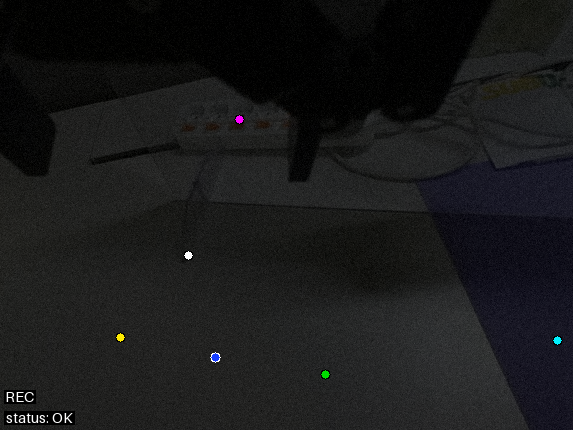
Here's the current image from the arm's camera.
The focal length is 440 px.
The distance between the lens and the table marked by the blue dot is 506 mm.
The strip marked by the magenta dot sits 675 mm from the camera.
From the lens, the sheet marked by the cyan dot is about 458 mm away.
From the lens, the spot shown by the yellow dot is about 542 mm away.
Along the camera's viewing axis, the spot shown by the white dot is 595 mm out.
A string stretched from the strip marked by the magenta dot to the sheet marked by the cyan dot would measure 487 mm.
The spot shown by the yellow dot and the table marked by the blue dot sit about 133 mm from each other.
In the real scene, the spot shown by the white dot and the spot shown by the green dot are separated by 242 mm, point to point.
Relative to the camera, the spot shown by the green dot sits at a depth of 475 mm.
